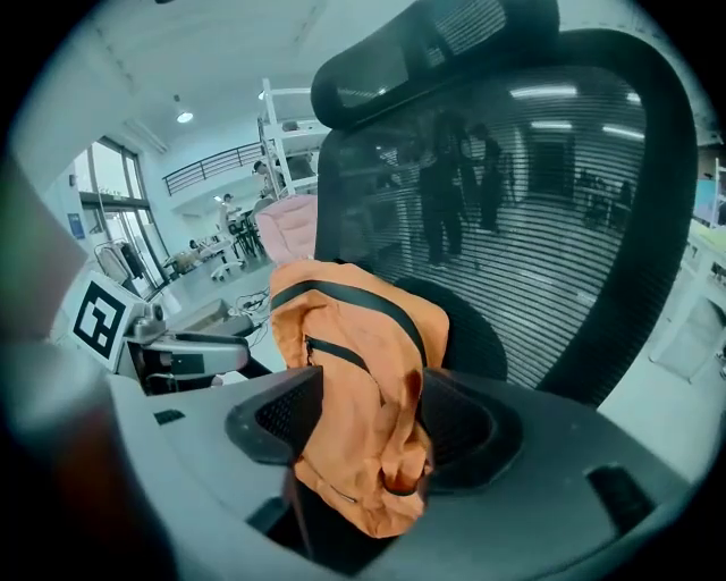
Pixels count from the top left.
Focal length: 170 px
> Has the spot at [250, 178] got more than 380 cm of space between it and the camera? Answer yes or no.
Yes
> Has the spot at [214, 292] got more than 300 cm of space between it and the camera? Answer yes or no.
No
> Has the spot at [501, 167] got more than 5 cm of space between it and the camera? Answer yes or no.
Yes
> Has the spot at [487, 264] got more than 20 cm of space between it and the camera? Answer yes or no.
No
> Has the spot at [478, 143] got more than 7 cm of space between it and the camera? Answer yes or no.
Yes
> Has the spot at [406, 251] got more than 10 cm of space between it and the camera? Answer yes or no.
Yes
